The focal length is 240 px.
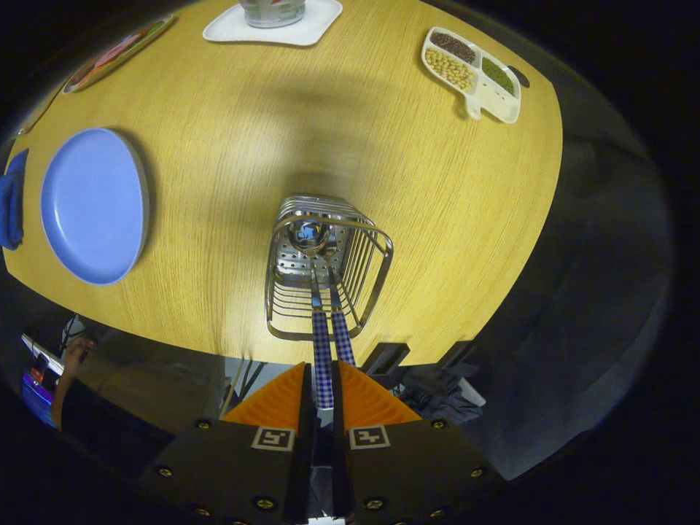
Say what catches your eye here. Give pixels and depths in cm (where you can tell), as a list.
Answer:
- wire cutlery holder [290,292]
- blue cloth [8,208]
- blue plate [93,204]
- shiny rounded bowl [310,233]
- wooden table [232,146]: 17.5 cm

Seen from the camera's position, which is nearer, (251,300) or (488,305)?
(251,300)

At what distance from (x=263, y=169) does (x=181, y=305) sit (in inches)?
8.28

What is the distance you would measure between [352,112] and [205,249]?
21.6 cm

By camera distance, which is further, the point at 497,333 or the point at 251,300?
the point at 497,333

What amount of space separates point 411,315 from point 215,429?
0.309 m

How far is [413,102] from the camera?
18.7cm

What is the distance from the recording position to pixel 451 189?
246mm

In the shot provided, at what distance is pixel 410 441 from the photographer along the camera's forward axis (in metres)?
0.055

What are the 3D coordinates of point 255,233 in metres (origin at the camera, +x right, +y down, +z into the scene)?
(-0.093, -0.034, 0.223)

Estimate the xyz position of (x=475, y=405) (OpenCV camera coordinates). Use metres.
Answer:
(0.661, 0.805, 0.877)

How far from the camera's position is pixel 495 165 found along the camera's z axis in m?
0.240

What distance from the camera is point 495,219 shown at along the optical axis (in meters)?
0.281

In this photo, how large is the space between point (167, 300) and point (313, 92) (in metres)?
0.312

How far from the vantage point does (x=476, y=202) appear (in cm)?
26.1

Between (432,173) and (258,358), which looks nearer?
(432,173)

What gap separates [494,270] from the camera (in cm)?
33.0

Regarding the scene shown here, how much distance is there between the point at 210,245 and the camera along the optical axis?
216 millimetres
